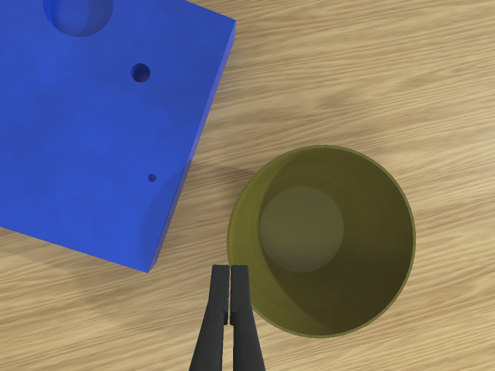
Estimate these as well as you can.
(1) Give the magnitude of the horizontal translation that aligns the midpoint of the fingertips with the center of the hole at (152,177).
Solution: 6.7 centimetres
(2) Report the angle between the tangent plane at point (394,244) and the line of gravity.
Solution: 17 degrees
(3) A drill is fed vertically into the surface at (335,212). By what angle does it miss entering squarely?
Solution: 0 degrees
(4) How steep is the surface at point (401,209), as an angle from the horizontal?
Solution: 83 degrees
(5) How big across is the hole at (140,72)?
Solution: 1.3 centimetres
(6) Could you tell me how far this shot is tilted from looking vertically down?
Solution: 5 degrees
